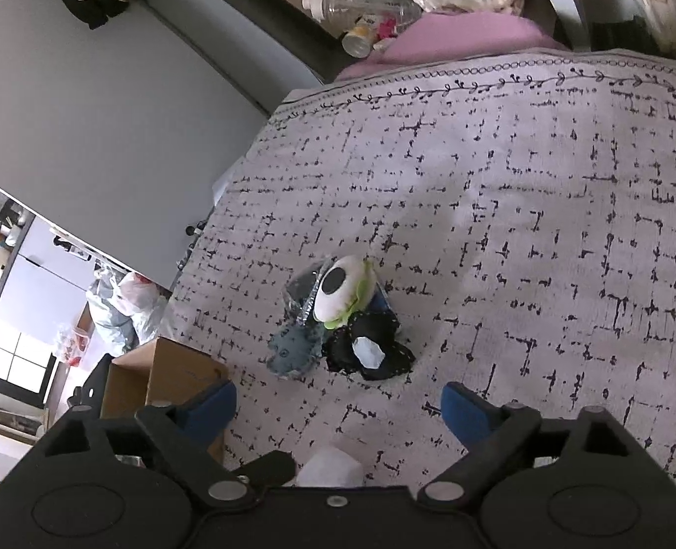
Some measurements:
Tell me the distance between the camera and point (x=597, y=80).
25.1cm.
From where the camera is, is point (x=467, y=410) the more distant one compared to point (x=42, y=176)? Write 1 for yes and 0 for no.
0
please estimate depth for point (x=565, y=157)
25.5cm.
